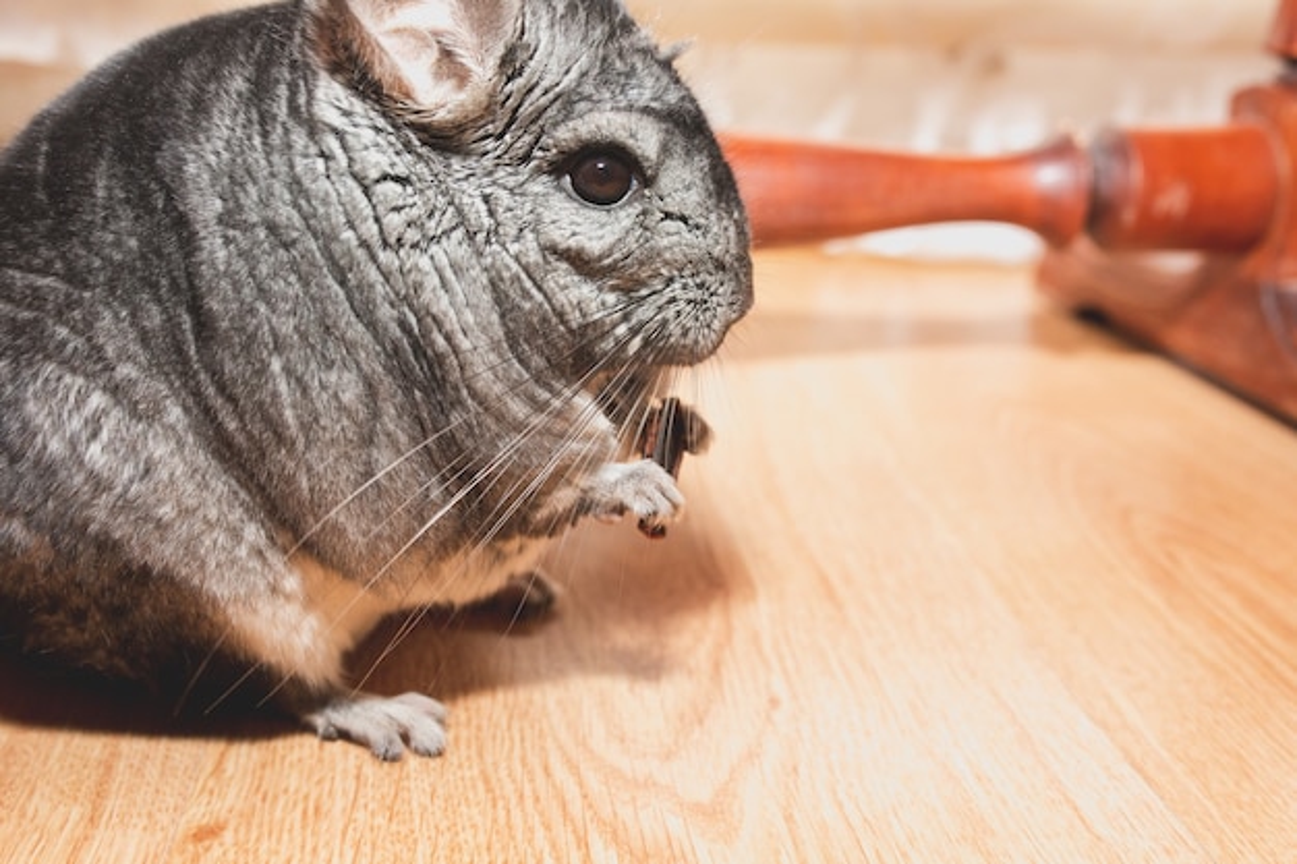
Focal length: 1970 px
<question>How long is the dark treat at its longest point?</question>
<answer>0.026 m</answer>
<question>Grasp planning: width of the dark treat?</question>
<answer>0.008 m</answer>
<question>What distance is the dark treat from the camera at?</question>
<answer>0.354 m</answer>
